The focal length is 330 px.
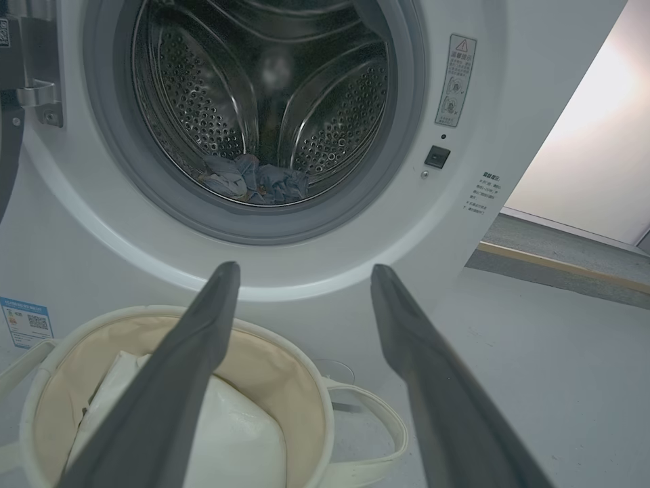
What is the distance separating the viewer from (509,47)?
0.957 feet

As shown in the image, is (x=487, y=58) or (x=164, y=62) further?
(x=164, y=62)

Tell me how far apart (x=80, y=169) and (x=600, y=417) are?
3.812 feet

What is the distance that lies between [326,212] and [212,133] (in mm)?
415

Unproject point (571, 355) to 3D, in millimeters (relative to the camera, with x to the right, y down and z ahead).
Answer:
(720, 326, 986)

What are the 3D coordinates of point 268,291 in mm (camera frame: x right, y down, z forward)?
(-79, 66, 459)

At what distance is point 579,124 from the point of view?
1.32m

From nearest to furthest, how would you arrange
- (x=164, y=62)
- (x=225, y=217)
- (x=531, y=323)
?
(x=225, y=217), (x=164, y=62), (x=531, y=323)

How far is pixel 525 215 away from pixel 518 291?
47.7 centimetres

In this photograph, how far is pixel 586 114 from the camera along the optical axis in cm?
129.5

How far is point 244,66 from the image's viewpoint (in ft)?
2.02

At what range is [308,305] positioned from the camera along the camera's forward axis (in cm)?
46.1

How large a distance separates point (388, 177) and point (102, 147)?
31.2 centimetres

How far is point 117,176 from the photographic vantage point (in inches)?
14.21

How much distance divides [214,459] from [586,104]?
1.65 m

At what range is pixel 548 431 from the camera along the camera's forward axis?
0.73 m

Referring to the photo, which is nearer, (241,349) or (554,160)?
(241,349)

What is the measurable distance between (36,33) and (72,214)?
0.18 m

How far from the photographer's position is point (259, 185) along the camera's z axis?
1.839ft

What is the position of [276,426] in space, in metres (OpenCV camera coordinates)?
(-0.070, 0.259, 0.474)

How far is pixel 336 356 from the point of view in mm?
528

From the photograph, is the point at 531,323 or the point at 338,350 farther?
the point at 531,323

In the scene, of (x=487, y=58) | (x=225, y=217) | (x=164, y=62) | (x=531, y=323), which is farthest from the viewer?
(x=531, y=323)
